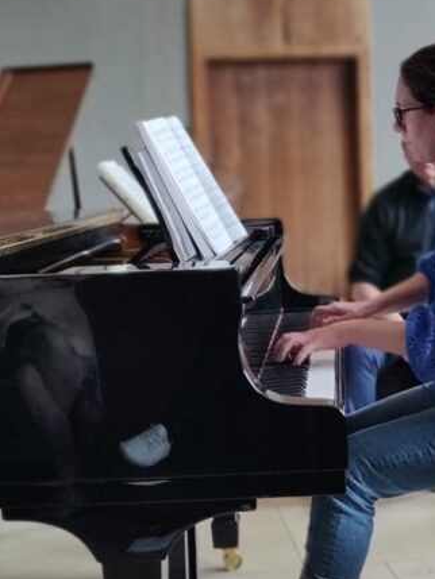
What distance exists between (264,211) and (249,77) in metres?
0.84

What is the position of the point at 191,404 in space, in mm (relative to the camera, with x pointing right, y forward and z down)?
(-40, 1629, 177)

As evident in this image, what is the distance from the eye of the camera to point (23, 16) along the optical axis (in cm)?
622

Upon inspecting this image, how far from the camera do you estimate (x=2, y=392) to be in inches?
64.5

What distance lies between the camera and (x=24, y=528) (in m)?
3.41

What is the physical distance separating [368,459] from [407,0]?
4881 mm

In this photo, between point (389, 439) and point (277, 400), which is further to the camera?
point (389, 439)

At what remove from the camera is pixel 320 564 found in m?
2.05

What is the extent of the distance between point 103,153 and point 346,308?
4358 mm

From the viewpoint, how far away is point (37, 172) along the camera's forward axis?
3833 millimetres

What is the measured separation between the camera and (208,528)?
10.8 feet

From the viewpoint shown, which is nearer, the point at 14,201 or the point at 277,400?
the point at 277,400

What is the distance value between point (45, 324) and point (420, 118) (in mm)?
830

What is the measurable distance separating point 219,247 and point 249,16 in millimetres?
4525

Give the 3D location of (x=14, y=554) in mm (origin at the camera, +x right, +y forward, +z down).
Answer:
(-603, 3186, 786)

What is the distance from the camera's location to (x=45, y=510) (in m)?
1.67

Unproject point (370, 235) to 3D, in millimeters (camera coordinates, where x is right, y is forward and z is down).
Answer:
(539, 3623, -190)

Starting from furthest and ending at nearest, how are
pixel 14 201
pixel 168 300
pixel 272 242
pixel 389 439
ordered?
1. pixel 14 201
2. pixel 272 242
3. pixel 389 439
4. pixel 168 300

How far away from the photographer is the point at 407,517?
3284 millimetres

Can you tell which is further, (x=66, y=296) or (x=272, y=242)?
(x=272, y=242)

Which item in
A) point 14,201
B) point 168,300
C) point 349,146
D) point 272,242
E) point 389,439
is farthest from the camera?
point 349,146

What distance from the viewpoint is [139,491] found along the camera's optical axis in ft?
5.43

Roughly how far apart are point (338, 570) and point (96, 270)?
0.82 meters
